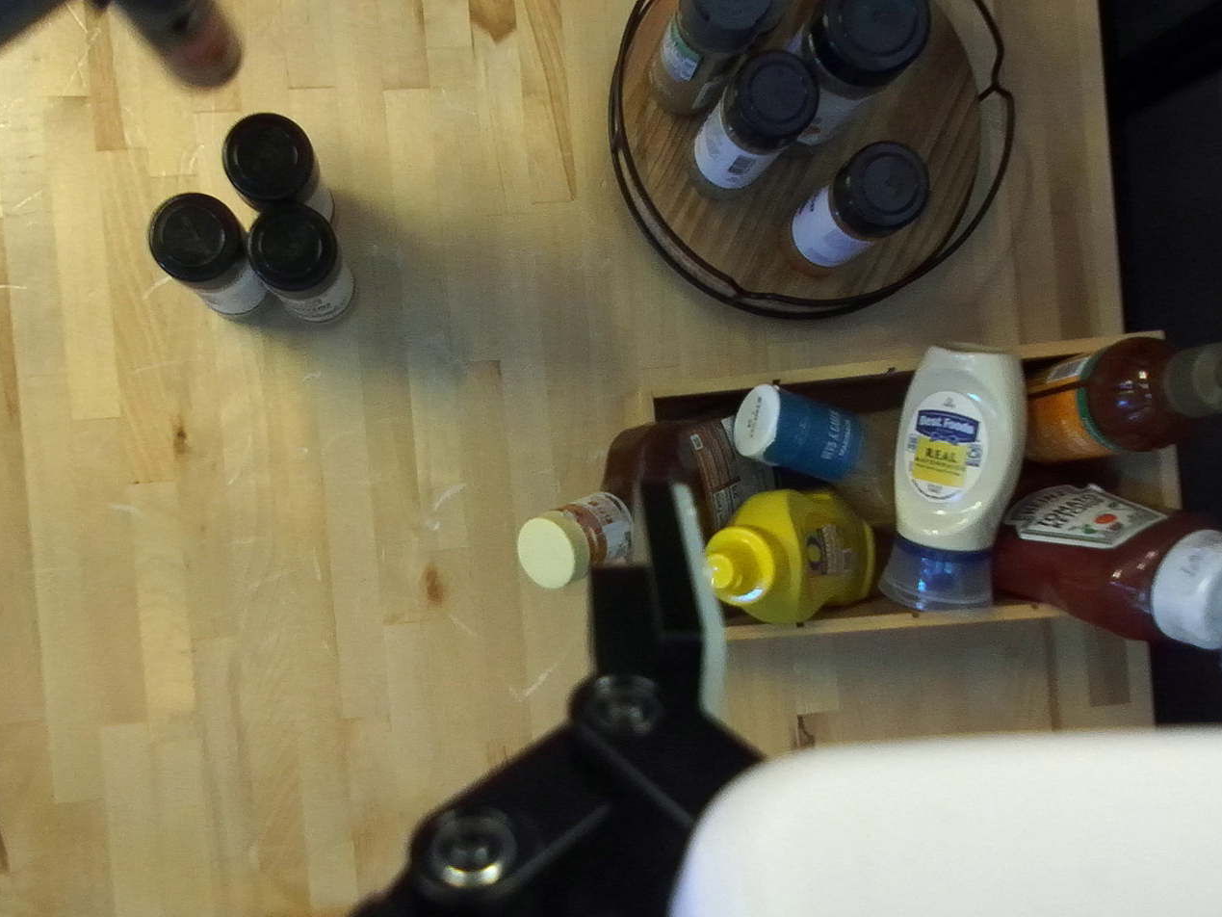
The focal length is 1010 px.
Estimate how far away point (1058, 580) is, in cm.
51.0
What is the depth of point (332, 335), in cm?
61.3
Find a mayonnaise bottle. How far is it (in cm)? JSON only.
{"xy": [963, 406], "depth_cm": 50.9}
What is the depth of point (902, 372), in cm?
55.6
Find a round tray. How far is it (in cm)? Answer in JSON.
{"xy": [938, 110], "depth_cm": 62.5}
